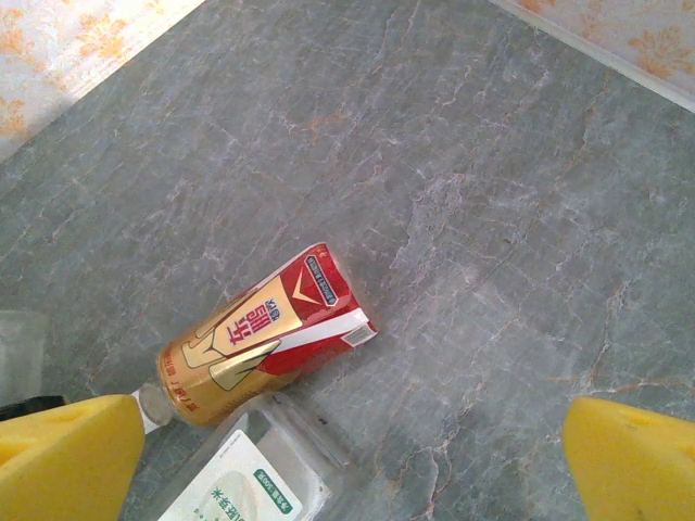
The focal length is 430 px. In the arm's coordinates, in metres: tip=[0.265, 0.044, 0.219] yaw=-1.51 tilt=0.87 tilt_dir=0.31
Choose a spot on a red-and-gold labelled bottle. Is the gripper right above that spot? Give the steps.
Red-and-gold labelled bottle: at (262, 337)
Where the gripper would land: (440, 422)
Error right in the picture ≈ -0.098 m
Error up in the picture ≈ 0.049 m
Picture right, in the arm's axes = (cos(yaw), sin(yaw)) = (cos(-1.51), sin(-1.51)) = (0.061, -0.998)
Picture up, in the arm's axes = (-sin(yaw), cos(yaw)) = (0.998, 0.061)
Move = error right × picture right + error up × picture up = -0.098 × (0.061, -0.998) + 0.049 × (0.998, 0.061) = (0.043, 0.101) m
Goal = tip + move = (0.265, 0.044) + (0.043, 0.101) = (0.308, 0.145) m
Distance to move = √(0.043² + 0.101²) = 0.110 m
Lined up (within 0.02 m)? 0.110 ≥ 0.02, so no
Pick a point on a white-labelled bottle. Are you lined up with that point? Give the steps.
White-labelled bottle: at (243, 483)
Where the gripper would land: (440, 422)
Error right in the picture ≈ -0.109 m
Error up in the picture ≈ -0.033 m
Picture right, in the arm's axes = (cos(yaw), sin(yaw)) = (cos(-1.51), sin(-1.51)) = (0.061, -0.998)
Picture up, in the arm's axes = (-sin(yaw), cos(yaw)) = (0.998, 0.061)
Move = error right × picture right + error up × picture up = -0.109 × (0.061, -0.998) + (-0.033) × (0.998, 0.061) = (-0.040, 0.107) m
Goal = tip + move = (0.265, 0.044) + (-0.040, 0.107) = (0.225, 0.151) m
Distance to move = √((-0.040)² + 0.107²) = 0.114 m
Lined up (within 0.02 m)? 0.114 ≥ 0.02, so no
